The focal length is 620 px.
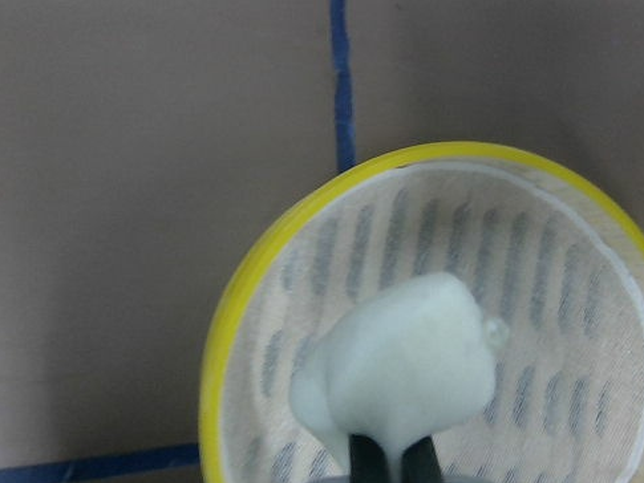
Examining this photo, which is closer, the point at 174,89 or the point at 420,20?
the point at 174,89

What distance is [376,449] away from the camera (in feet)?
0.45

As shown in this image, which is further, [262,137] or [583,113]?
[583,113]

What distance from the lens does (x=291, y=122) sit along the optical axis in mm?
316

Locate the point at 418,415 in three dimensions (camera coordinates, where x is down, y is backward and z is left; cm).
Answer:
(4.4, -15.5, -2.4)

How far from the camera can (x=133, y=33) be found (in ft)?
1.00

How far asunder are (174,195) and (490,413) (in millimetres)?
182

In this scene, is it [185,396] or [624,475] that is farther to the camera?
[185,396]

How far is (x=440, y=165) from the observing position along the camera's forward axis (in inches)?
10.58

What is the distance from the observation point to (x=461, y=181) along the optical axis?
270 millimetres

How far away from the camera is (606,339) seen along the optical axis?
0.27m

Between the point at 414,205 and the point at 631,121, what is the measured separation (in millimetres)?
166

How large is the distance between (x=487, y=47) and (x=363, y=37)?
0.07 meters

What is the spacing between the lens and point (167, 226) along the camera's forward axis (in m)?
0.30

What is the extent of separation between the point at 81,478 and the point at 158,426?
0.135 ft

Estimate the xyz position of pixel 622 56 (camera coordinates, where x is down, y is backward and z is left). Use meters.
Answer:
(-0.107, -0.349, -0.173)

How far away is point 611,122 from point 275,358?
0.23 meters

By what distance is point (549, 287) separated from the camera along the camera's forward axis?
27.5 cm

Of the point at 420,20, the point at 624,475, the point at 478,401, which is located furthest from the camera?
the point at 420,20

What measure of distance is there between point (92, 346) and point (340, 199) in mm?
139

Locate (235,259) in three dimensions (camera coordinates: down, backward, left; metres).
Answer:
(0.009, -0.308, 0.043)

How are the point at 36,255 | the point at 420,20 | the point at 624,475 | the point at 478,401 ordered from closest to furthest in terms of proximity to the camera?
the point at 478,401
the point at 624,475
the point at 36,255
the point at 420,20

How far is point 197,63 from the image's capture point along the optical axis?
30.9 cm
